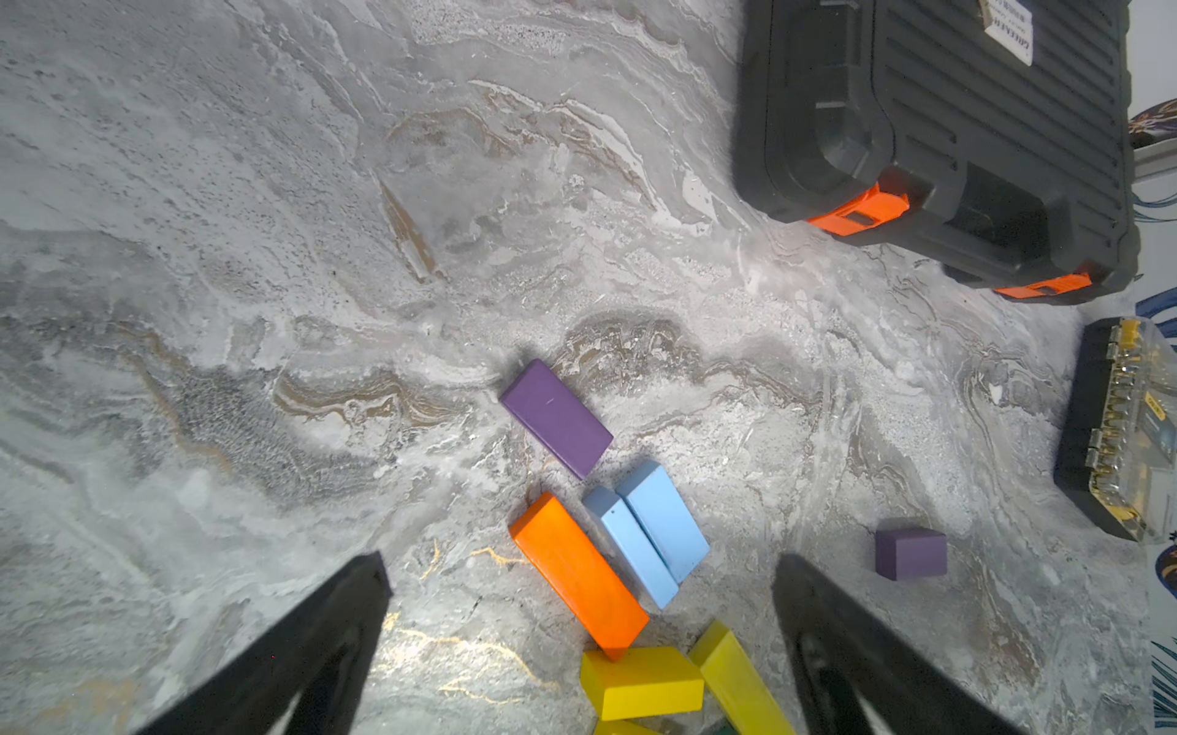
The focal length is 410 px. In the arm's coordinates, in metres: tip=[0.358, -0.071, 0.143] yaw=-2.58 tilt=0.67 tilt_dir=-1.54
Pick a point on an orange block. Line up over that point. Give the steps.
Orange block: pixel (549, 537)
Going straight down, the gripper lands at: (487, 476)
Gap right in the picture ≈ 0.030 m
Gap up in the picture ≈ -0.028 m
Picture right, in the arm's axes = (cos(yaw), sin(yaw)) = (cos(-2.58), sin(-2.58)) = (-0.846, -0.533)
Picture up, in the arm's axes = (-sin(yaw), cos(yaw)) = (0.533, -0.846)
Move = gap right × picture right + gap up × picture up = 0.030 × (-0.846, -0.533) + (-0.028) × (0.533, -0.846) = (-0.040, 0.008) m
Target = tip + move = (0.358, -0.071) + (-0.040, 0.008) = (0.318, -0.063) m
Length of the move = √((-0.040)² + 0.008²) = 0.041 m
Lined up already (within 0.02 m)? 0.041 ≥ 0.02, so no
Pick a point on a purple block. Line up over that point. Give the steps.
Purple block: pixel (537, 399)
Going straight down, the gripper lands at: (487, 476)
Gap right in the picture ≈ 0.023 m
Gap up in the picture ≈ 0.038 m
Picture right, in the arm's axes = (cos(yaw), sin(yaw)) = (cos(-2.58), sin(-2.58)) = (-0.846, -0.533)
Picture up, in the arm's axes = (-sin(yaw), cos(yaw)) = (0.533, -0.846)
Move = gap right × picture right + gap up × picture up = 0.023 × (-0.846, -0.533) + 0.038 × (0.533, -0.846) = (0.001, -0.044) m
Target = tip + move = (0.358, -0.071) + (0.001, -0.044) = (0.359, -0.115) m
Length of the move = √(0.001² + (-0.044)²) = 0.044 m
Lined up already (within 0.02 m)? 0.044 ≥ 0.02, so no
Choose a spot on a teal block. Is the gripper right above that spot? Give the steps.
Teal block: pixel (647, 491)
Going straight down, the gripper lands at: (487, 476)
Gap right in the picture ≈ 0.087 m
Gap up in the picture ≈ -0.011 m
Picture right, in the arm's axes = (cos(yaw), sin(yaw)) = (cos(-2.58), sin(-2.58)) = (-0.846, -0.533)
Picture up, in the arm's axes = (-sin(yaw), cos(yaw)) = (0.533, -0.846)
Move = gap right × picture right + gap up × picture up = 0.087 × (-0.846, -0.533) + (-0.011) × (0.533, -0.846) = (-0.079, -0.037) m
Target = tip + move = (0.358, -0.071) + (-0.079, -0.037) = (0.279, -0.108) m
Length of the move = √((-0.079)² + (-0.037)²) = 0.087 m
Lined up (within 0.02 m)? 0.087 ≥ 0.02, so no
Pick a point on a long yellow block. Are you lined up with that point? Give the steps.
Long yellow block: pixel (647, 685)
Going straight down, the gripper lands at: (487, 476)
Gap right in the picture ≈ 0.078 m
Gap up in the picture ≈ -0.098 m
Picture right, in the arm's axes = (cos(yaw), sin(yaw)) = (cos(-2.58), sin(-2.58)) = (-0.846, -0.533)
Picture up, in the arm's axes = (-sin(yaw), cos(yaw)) = (0.533, -0.846)
Move = gap right × picture right + gap up × picture up = 0.078 × (-0.846, -0.533) + (-0.098) × (0.533, -0.846) = (-0.118, 0.041) m
Target = tip + move = (0.358, -0.071) + (-0.118, 0.041) = (0.240, -0.030) m
Length of the move = √((-0.118)² + 0.041²) = 0.125 m
Lined up (within 0.02 m)? 0.125 ≥ 0.02, so no
